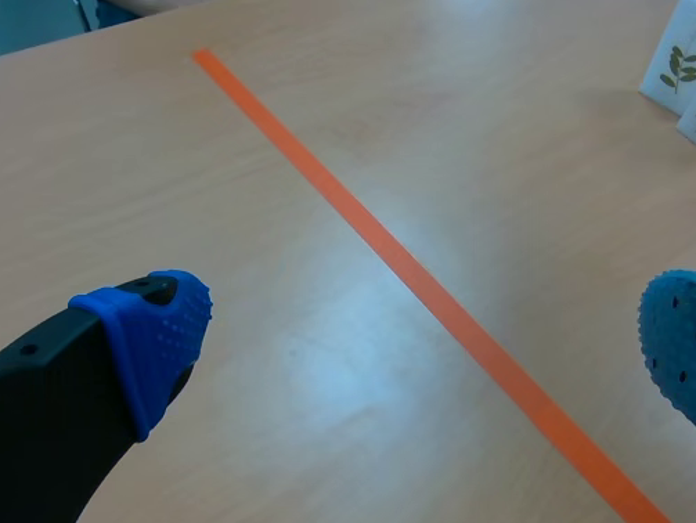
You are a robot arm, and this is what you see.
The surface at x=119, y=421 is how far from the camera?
0.091 m.
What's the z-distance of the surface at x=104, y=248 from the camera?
That's 0.384 m.
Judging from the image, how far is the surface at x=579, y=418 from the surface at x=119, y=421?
Just about 0.282 m.
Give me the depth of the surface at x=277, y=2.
Around 0.578 m.
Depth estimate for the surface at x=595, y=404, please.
0.311 m.
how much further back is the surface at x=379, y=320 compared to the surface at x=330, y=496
About 0.064 m.
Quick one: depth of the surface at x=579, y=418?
The depth is 0.306 m.
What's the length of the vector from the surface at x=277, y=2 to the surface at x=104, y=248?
Just about 0.340 m.
